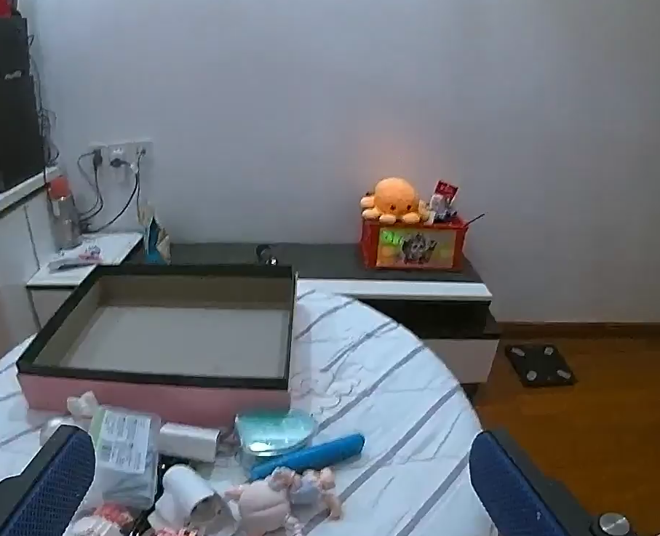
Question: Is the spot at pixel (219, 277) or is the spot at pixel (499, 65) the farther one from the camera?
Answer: The spot at pixel (499, 65)

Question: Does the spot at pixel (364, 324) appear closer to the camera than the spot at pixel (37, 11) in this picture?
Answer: Yes

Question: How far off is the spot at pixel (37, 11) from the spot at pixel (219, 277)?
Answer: 1.44 metres

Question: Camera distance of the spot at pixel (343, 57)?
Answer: 1.35 metres

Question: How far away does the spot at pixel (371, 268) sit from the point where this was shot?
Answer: 1.44 metres

